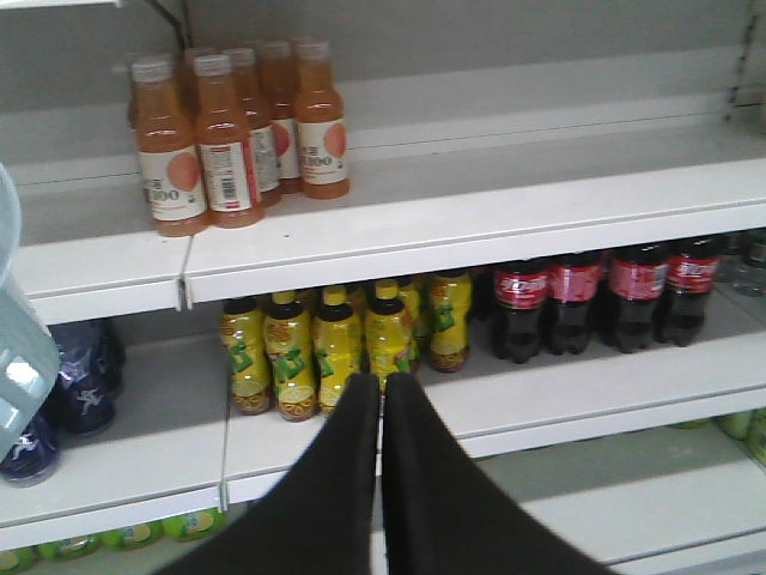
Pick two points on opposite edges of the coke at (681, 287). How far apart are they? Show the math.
True span ≈ 6.6 cm
Edges: (666, 284), (708, 294)
Span in pixels = sqrt((708 - 666)^2 + (294 - 284)^2) = 43 px
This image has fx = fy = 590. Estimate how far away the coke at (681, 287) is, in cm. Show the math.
Distance = focal length * true span / span in pixels = 590 * 6.6 / 43 = 90.6 cm
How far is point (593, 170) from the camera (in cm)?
85.7
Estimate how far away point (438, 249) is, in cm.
66.6
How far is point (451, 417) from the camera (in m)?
0.842
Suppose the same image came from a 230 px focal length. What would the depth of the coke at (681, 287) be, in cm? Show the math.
Distance = focal length * true span / span in pixels = 230 * 6.6 / 43 = 35.3 cm
